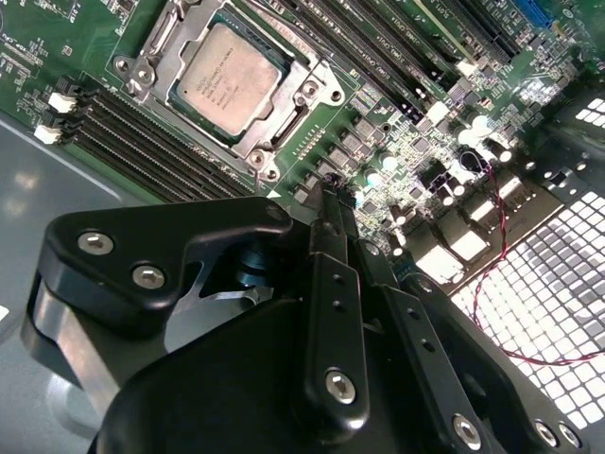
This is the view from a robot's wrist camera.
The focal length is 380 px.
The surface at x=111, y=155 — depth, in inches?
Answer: Approximately 8.2 inches
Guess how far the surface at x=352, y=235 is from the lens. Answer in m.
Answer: Approximately 0.134 metres
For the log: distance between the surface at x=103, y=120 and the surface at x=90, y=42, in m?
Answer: Approximately 0.038 metres
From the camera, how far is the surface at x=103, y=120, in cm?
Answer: Approximately 19.9 centimetres
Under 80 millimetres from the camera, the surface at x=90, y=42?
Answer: No
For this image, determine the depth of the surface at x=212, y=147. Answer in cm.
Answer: Approximately 20.7 centimetres
